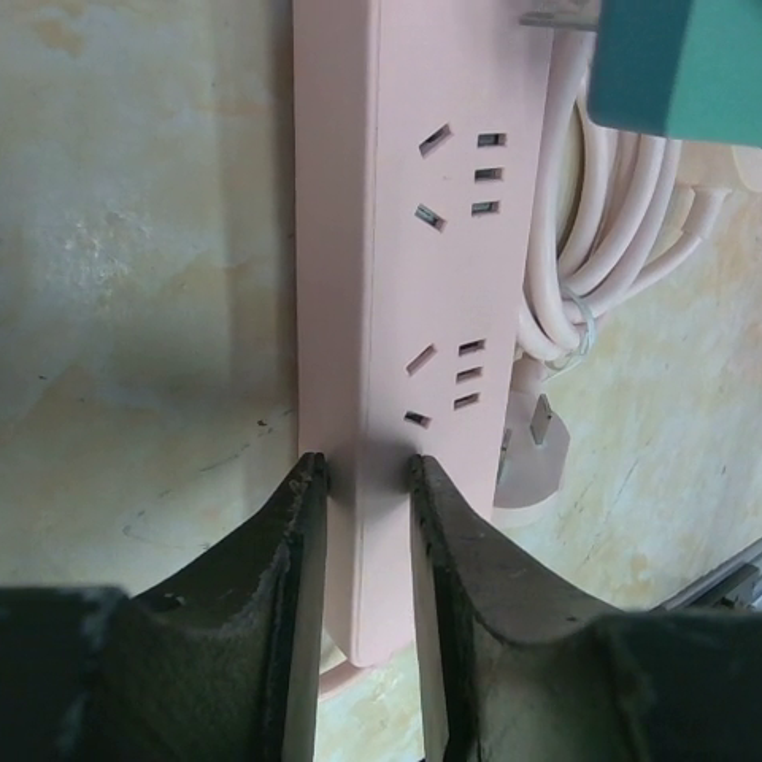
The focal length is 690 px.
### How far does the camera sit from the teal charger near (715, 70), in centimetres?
9.7 centimetres

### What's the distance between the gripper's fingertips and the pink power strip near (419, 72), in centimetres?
8.0 centimetres

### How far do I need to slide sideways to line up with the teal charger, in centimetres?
4.9 centimetres right

